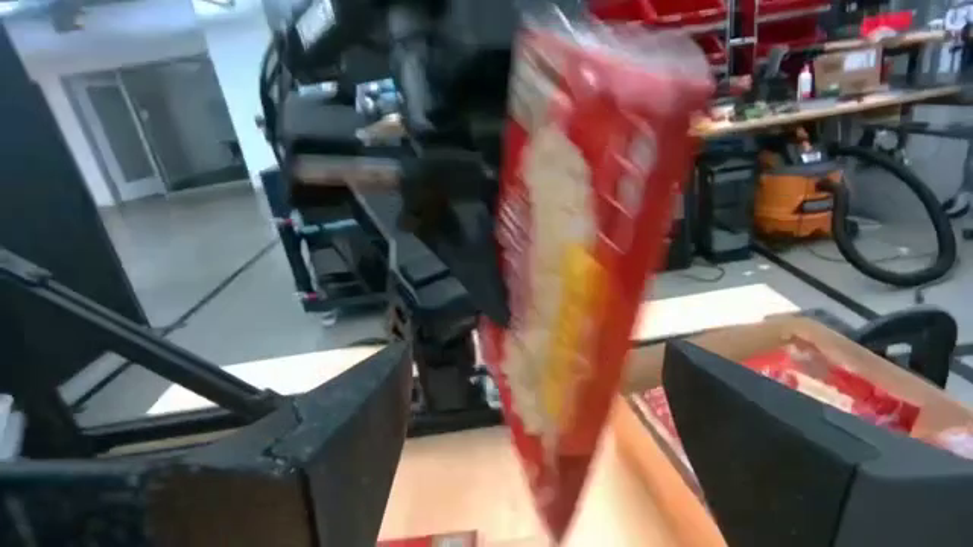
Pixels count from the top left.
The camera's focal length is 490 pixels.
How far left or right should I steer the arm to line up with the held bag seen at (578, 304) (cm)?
1.7 to the right

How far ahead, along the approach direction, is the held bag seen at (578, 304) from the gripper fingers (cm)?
4.3

